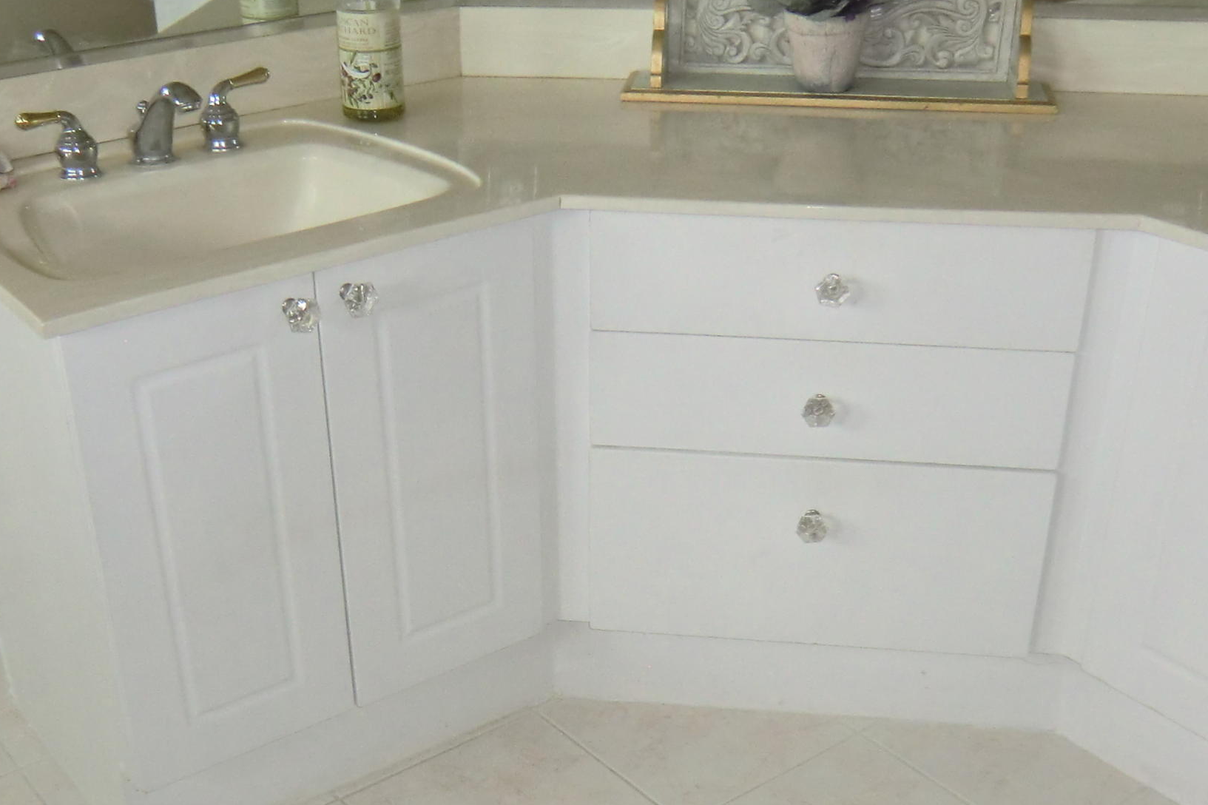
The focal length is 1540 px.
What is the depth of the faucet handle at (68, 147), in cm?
196.9
